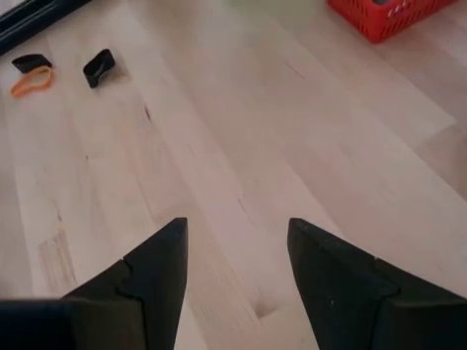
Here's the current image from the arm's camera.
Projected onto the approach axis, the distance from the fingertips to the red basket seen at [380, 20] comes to 24.2 centimeters.
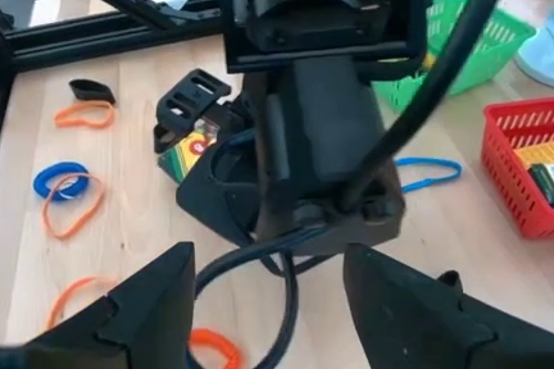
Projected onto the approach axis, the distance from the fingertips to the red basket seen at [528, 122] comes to 26.6 centimeters.
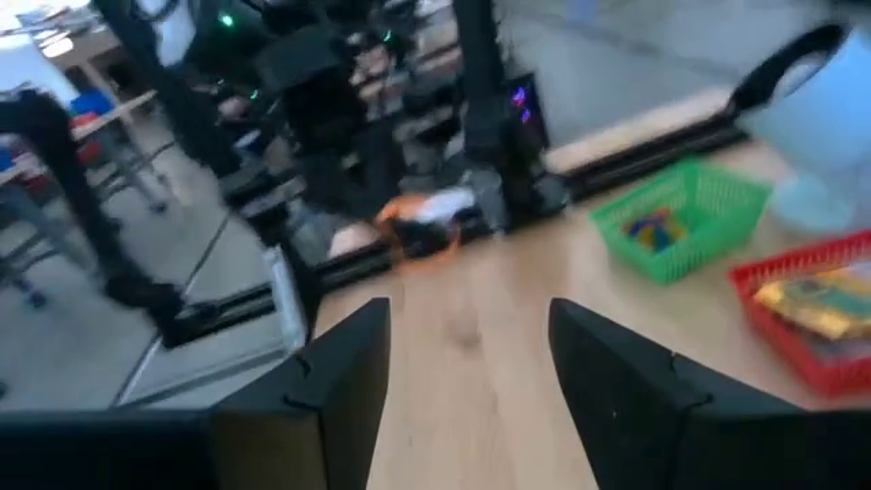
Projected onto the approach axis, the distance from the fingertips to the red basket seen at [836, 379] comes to 16.4 centimeters.
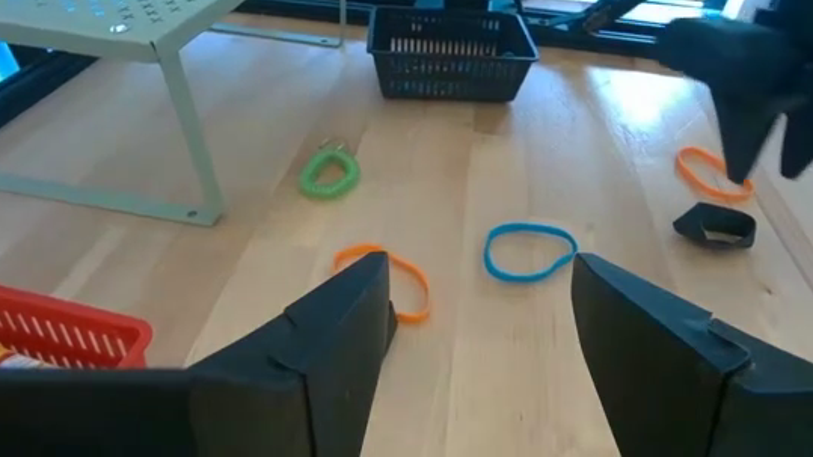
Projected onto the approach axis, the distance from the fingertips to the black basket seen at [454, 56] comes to 34.9 centimeters.
